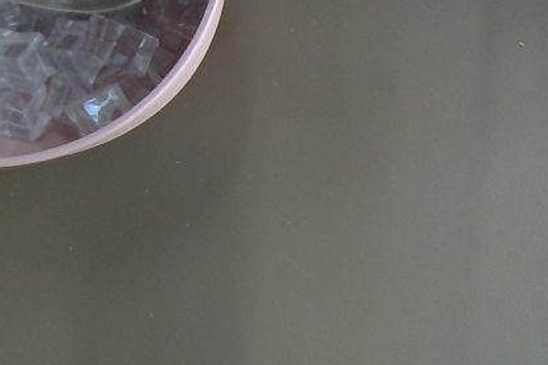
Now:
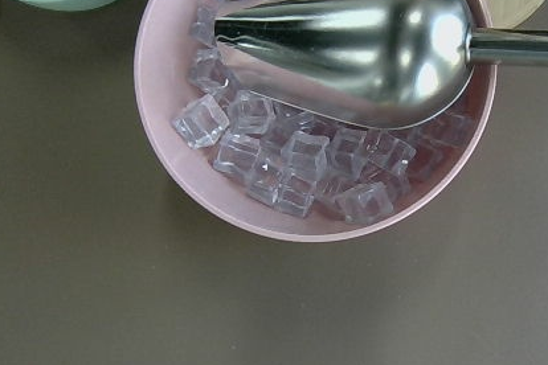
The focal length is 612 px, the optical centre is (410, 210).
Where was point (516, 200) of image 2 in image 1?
[317, 95]
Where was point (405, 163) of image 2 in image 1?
[147, 58]
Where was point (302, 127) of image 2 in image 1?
[9, 24]
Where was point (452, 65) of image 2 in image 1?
out of view
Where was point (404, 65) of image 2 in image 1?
out of view
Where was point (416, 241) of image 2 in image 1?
[202, 157]
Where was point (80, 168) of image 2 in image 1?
out of view
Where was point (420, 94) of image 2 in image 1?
out of view
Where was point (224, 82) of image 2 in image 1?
out of view
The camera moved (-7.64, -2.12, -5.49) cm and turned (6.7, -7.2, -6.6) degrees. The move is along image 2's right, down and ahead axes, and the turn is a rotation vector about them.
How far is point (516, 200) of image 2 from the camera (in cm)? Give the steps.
In image 1: (317, 95)
Lens distortion: small
Corrected for the turn = (317, 95) rotated by (-6.7, 7.2, 6.6) degrees = (405, 163)
Disparity in x = 405 − 516 = -111 px
Pixels from centre = 405 − 410 = -5 px
Depth = (focal length × move right − pixels from centre × move ahead) / disparity = (612 × (-7.64) − (-5) × (-5.49)) / (-111) = (-4675.68 − 27.45) / (-111) = -4703.13 / (-111) = 42.4 cm
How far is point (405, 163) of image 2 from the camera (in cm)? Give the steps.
In image 1: (147, 58)
Lens distortion: small
Corrected for the turn = (147, 58) rotated by (-6.7, 7.2, 6.6) degrees = (252, 114)
Disparity in x = 252 − 405 = -153 px
Pixels from centre = 252 − 410 = -158 px
Depth = (focal length × move right − pixels from centre × move ahead) / disparity = (612 × (-7.64) − (-158) × (-5.49)) / (-153) = (-4675.68 − 867.42) / (-153) = -5543.1 / (-153) = 36.2 cm
